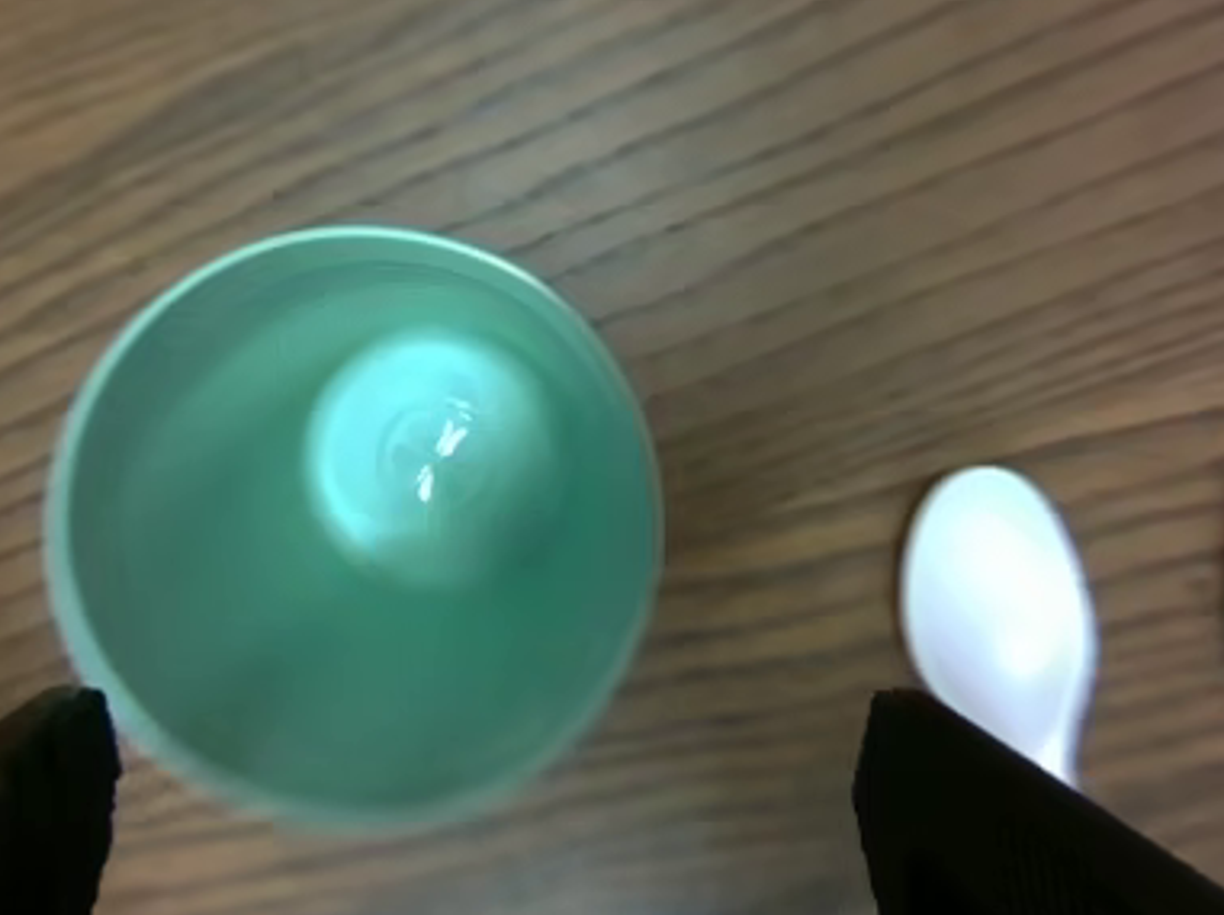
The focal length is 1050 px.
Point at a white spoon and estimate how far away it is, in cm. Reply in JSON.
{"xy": [997, 608], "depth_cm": 19.3}
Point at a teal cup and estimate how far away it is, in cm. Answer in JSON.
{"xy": [354, 521], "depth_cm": 20.3}
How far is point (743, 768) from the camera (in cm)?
20.7
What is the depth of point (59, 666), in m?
0.22
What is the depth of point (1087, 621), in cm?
20.0
